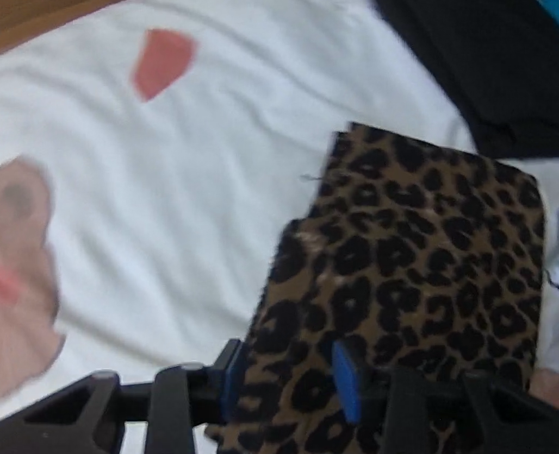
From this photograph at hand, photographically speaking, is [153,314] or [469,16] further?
[469,16]

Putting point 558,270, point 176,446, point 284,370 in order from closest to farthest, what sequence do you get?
point 176,446 → point 284,370 → point 558,270

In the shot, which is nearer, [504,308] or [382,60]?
[504,308]

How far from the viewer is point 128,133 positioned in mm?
263

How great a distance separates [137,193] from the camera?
25.0cm

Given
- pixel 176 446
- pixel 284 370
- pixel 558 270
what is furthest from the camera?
pixel 558 270

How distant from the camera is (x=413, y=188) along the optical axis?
0.831 ft

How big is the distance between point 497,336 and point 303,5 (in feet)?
1.024

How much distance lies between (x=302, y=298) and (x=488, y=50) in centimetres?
29.9

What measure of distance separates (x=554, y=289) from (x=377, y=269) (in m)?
0.176

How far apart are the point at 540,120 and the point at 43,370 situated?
0.443 metres

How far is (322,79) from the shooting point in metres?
0.300

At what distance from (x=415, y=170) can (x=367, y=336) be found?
0.392 feet

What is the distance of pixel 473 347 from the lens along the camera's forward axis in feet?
0.721

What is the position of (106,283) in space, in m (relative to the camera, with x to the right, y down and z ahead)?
(-0.106, 0.033, 0.227)

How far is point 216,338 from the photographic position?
22.6 cm

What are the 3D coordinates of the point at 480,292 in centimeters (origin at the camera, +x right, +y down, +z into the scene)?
(13.0, 4.1, 23.3)

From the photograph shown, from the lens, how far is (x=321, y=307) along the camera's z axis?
211 mm

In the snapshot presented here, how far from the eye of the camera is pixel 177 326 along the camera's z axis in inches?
8.87

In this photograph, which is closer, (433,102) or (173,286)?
(173,286)

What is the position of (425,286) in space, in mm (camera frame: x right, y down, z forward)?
(86, 34, 224)

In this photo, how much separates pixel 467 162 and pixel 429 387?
23.6 cm

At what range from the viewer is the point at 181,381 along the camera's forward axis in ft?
0.289
